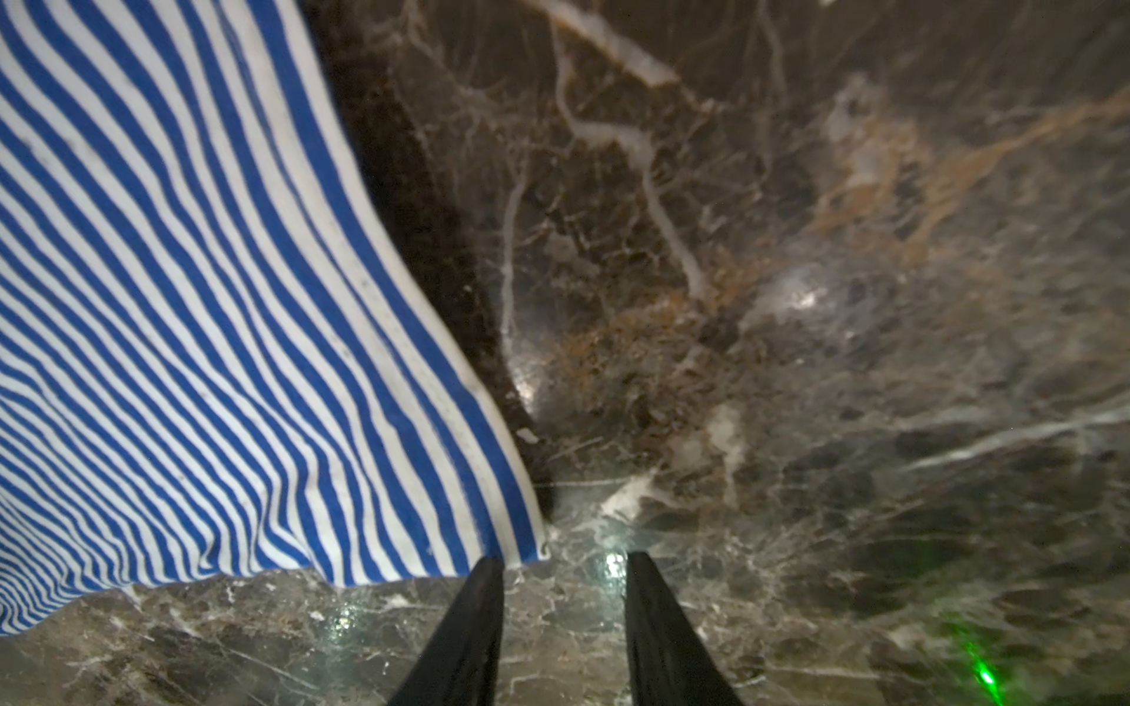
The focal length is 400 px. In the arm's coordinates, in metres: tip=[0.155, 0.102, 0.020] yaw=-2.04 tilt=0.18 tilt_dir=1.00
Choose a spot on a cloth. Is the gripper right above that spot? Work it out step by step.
Cloth: at (214, 336)
Spot straight below the gripper: (575, 524)
Gap right in the picture ≈ -0.090 m
Gap up in the picture ≈ 0.046 m
Picture right, in the arm's axes = (cos(yaw), sin(yaw)) = (cos(-2.04), sin(-2.04)) = (-0.452, -0.892)
Picture up, in the arm's axes = (-sin(yaw), cos(yaw)) = (0.892, -0.452)
Move = gap right × picture right + gap up × picture up = -0.090 × (-0.452, -0.892) + 0.046 × (0.892, -0.452) = (0.082, 0.059) m
Goal = tip + move = (0.155, 0.102) + (0.082, 0.059) = (0.237, 0.161) m
Length of the move = √(0.082² + 0.059²) = 0.101 m
Lined up (within 0.02 m)? 0.101 ≥ 0.02, so no
